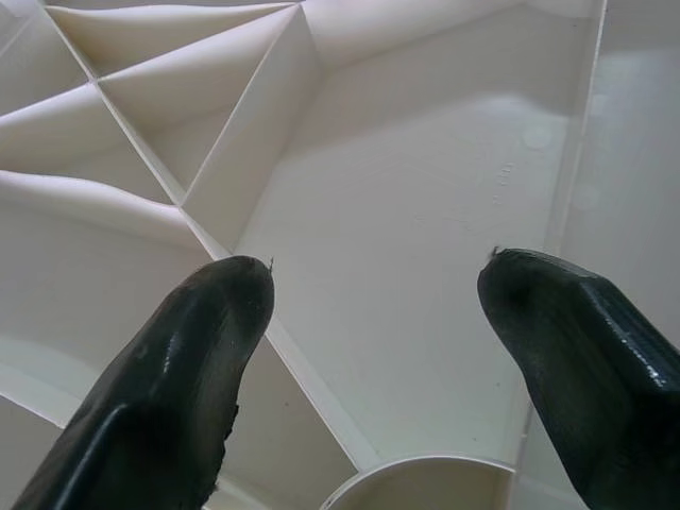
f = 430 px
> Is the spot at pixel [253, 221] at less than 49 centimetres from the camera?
yes
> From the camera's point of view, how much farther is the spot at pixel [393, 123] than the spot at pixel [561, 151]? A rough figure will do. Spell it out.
four centimetres
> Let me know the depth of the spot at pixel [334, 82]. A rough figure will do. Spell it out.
twenty-four centimetres
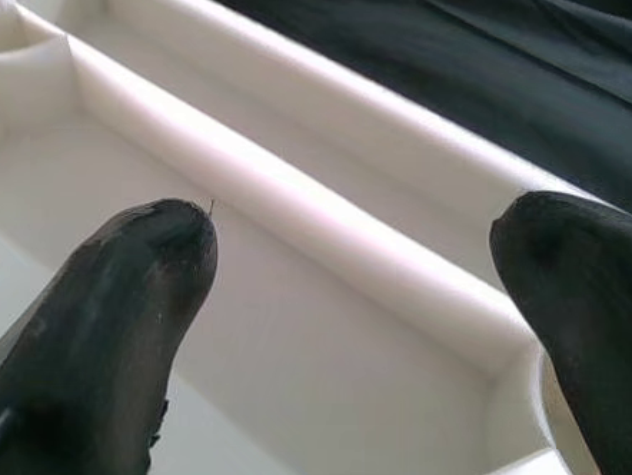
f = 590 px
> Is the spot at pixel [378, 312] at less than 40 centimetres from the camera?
yes
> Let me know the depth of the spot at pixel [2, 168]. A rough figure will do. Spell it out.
twenty-two centimetres
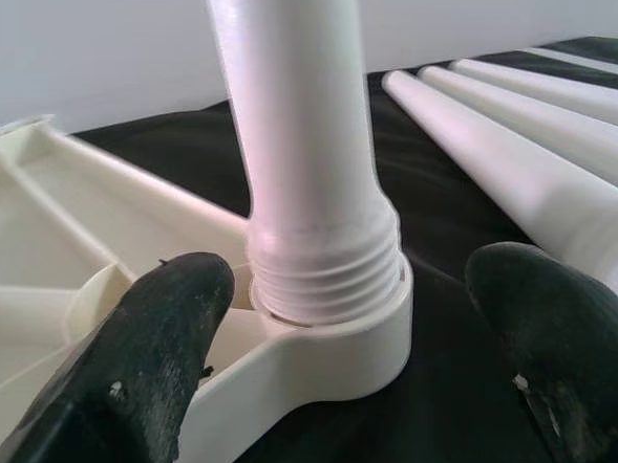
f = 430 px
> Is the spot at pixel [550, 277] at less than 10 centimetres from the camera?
yes
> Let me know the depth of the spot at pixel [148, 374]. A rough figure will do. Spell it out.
six centimetres
